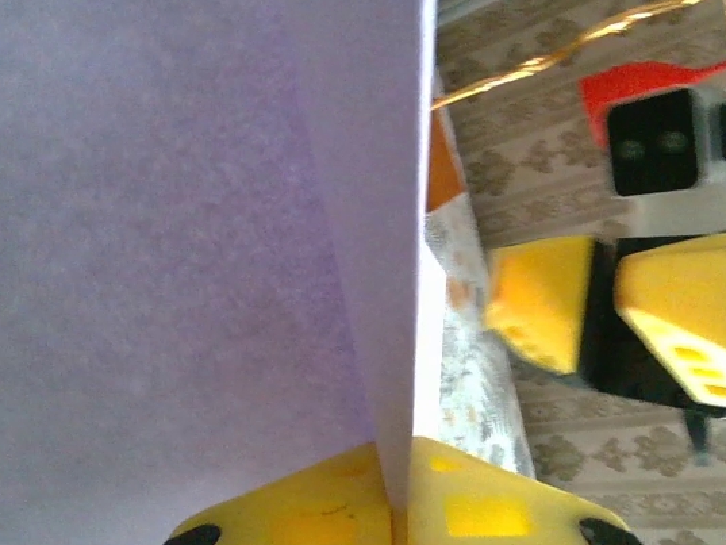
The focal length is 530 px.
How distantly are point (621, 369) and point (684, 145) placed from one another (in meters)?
0.095

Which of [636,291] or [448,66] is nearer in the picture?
[636,291]

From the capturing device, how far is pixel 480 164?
76.5cm

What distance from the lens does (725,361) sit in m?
0.137

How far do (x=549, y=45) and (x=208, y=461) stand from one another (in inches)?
29.15

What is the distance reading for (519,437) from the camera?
68.0 centimetres

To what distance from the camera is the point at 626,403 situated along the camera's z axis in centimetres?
68.9

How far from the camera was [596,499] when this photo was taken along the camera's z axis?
717 mm

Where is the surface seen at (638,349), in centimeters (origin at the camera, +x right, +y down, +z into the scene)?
(11.2, 3.1, 20.7)

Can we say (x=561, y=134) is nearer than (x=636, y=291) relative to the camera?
No

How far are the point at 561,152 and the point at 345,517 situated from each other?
2.379ft

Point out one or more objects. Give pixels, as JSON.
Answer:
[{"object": "paper", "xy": [154, 191]}]

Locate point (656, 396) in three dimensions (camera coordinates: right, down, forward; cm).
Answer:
(11.4, 4.8, 19.7)

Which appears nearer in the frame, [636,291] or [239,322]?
[239,322]

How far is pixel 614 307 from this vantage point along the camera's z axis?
221mm

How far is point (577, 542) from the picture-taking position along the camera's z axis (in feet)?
0.190

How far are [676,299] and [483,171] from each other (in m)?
0.653

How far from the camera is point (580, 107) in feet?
2.274
